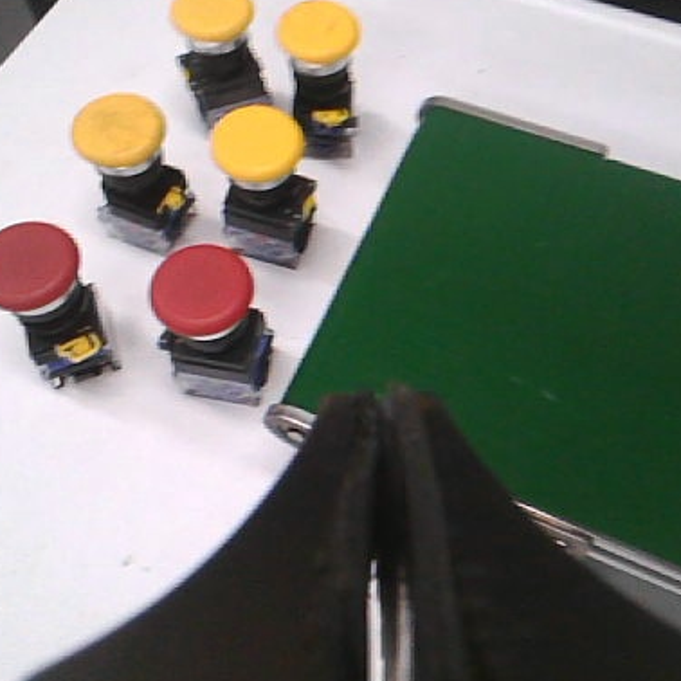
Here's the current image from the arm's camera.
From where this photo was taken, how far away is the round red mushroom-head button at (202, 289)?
319 mm
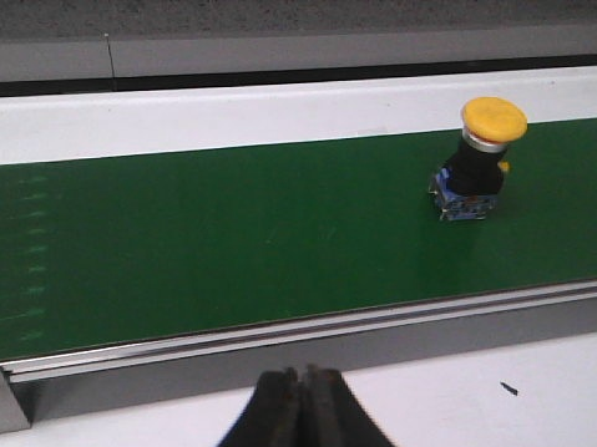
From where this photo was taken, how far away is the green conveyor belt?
350 mm
